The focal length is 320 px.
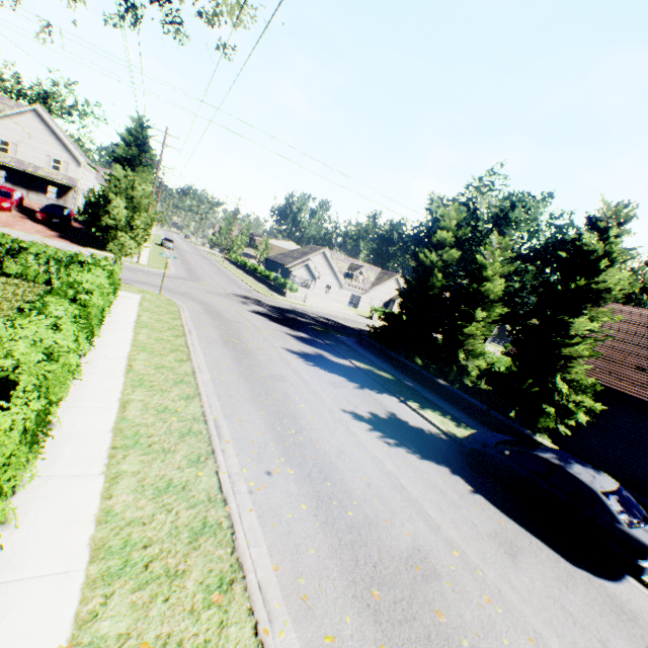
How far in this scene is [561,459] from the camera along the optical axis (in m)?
8.84

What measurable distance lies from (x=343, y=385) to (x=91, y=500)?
33.9ft

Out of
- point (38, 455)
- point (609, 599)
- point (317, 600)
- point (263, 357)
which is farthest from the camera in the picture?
point (263, 357)

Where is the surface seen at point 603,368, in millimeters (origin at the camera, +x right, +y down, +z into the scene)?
(13123, 2065, 15188)

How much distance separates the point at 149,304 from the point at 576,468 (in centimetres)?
1843

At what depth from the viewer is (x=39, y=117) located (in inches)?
1554

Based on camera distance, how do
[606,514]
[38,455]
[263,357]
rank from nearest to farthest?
[38,455], [606,514], [263,357]

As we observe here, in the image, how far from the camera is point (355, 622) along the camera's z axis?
15.0ft

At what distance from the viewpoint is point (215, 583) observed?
4.38 metres

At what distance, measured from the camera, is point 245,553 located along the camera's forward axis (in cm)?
495

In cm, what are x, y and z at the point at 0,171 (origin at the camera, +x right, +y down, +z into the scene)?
(-4206, -1981, 4212)

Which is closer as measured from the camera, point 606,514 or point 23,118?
point 606,514

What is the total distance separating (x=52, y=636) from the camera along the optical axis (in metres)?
3.38

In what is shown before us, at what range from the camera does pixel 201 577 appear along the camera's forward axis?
4.41 metres

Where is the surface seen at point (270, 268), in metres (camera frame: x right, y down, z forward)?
(-8.72, -9.05, 53.12)

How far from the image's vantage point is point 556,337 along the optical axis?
14.2 metres

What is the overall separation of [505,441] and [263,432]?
767cm

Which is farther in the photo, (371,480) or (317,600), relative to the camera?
(371,480)

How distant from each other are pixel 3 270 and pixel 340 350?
16833 mm

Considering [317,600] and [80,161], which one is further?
[80,161]

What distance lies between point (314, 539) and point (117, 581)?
9.86ft

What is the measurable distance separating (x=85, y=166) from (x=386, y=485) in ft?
178

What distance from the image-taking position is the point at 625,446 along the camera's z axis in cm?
1362
